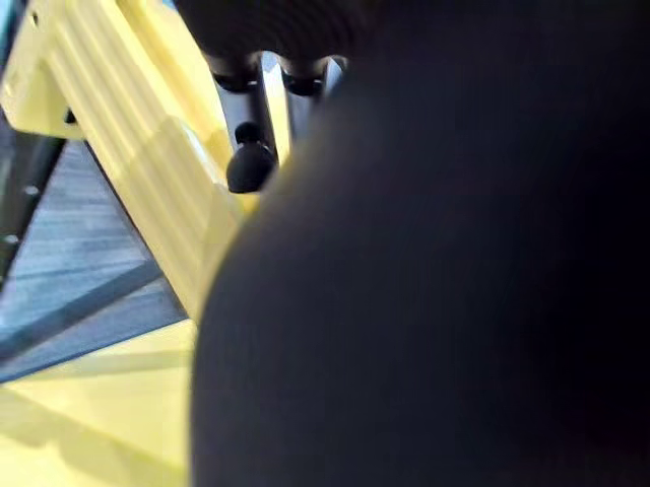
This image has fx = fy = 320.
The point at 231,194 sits 131 millimetres from the camera.
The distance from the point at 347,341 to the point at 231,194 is 96 millimetres.
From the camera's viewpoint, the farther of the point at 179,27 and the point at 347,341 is the point at 179,27.
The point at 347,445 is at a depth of 60 millimetres.
